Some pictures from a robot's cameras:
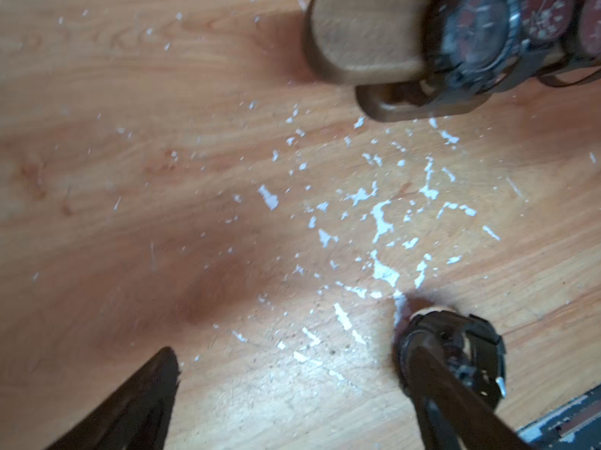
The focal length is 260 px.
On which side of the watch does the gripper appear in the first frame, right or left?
left
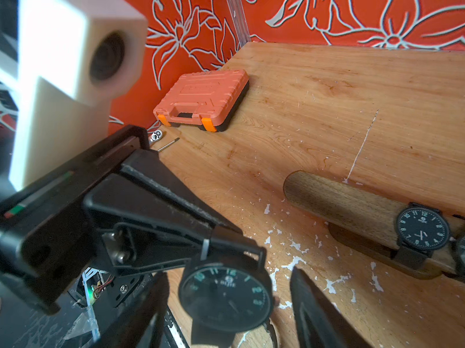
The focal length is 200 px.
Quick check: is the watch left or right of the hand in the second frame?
right
